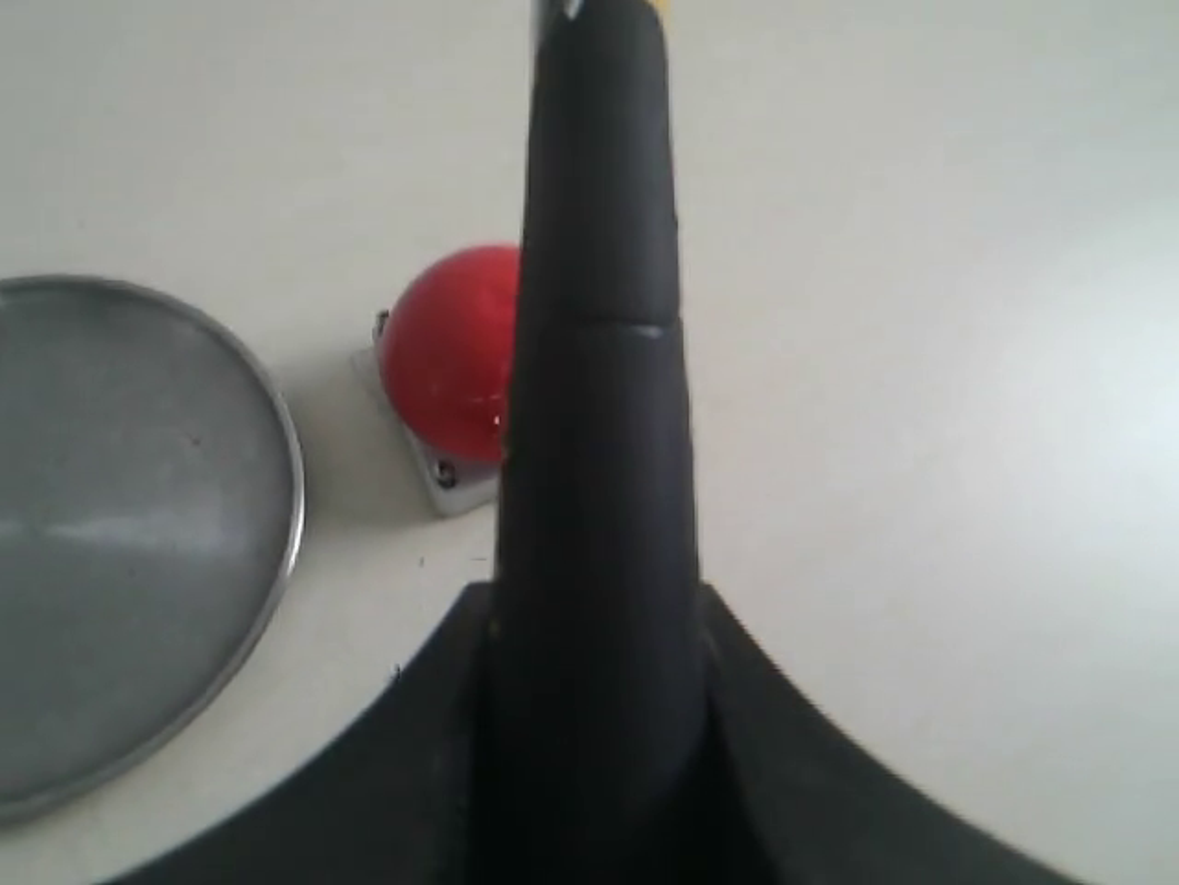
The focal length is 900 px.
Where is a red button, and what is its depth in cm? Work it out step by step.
Pixel: (448, 345)
Edge pixels: (436, 446), (453, 255)
Size in pixels = √((453 - 436)² + (446 - 255)²) = 192 px
Physical size ≈ 7.1 cm
Distance = focal length × physical size / size in pixels = 900 × 7.1 / 192 = 33.3 cm
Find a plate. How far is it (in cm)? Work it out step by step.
Pixel: (128, 554)
Edge pixels: (151, 290), (151, 753)
Size in pixels = 753 - 290 = 463 px
Physical size ≈ 17.9 cm
Distance = focal length × physical size / size in pixels = 900 × 17.9 / 463 = 34.8 cm
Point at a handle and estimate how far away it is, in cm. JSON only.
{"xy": [599, 353], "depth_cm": 9.1}
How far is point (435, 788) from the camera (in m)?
0.069
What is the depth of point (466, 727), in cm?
7.8
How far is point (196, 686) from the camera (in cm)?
31.6
